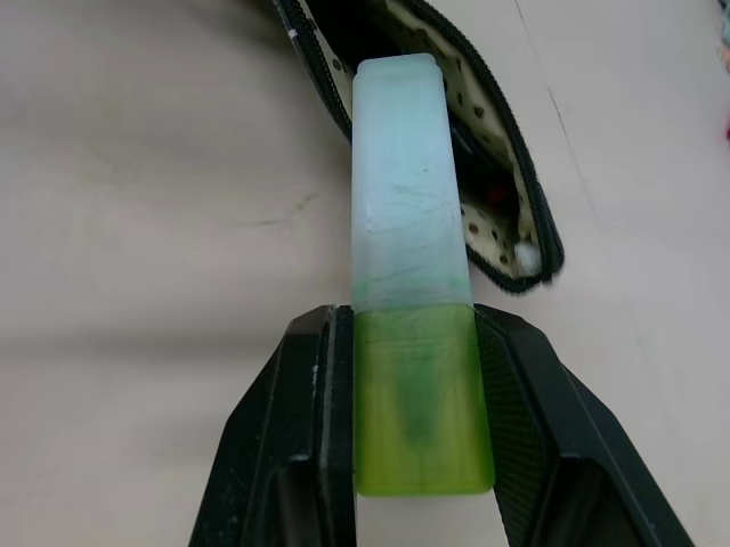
> If I'm looking through this camera, how far away is the highlighter at (411, 286)?
roughly 3.6 in
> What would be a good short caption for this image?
Gripper holding a highlighter above an open pouch
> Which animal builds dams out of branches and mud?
The beaver
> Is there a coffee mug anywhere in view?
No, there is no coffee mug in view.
> Can you tell me which is farther away, the spot at (355, 303) or the spot at (119, 239)?
the spot at (119, 239)
> How far away from the viewer does the spot at (317, 406) sit?
roughly 2.5 in
> Which is more close to camera, the spot at (380, 292) or the spot at (460, 55)?
the spot at (380, 292)
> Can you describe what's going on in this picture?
A black two-fingered gripper is holding a flat, highlighter-like object with a pale body and a translucent yellow-green end. Behind it, an open dark zippered pouch with a spotted cream lining lies on a pale surface.
